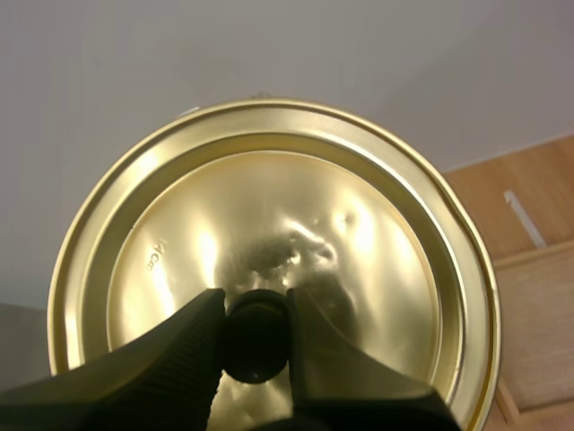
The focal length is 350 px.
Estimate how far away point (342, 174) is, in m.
0.141
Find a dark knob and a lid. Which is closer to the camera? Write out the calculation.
Dark knob: at (255, 341), depth ~ 11.5 cm
Lid: at (314, 206), depth ~ 14.1 cm
Comparison: 11.5 < 14.1
Answer: dark knob
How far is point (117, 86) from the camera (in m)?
0.328
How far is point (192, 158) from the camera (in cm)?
14.1
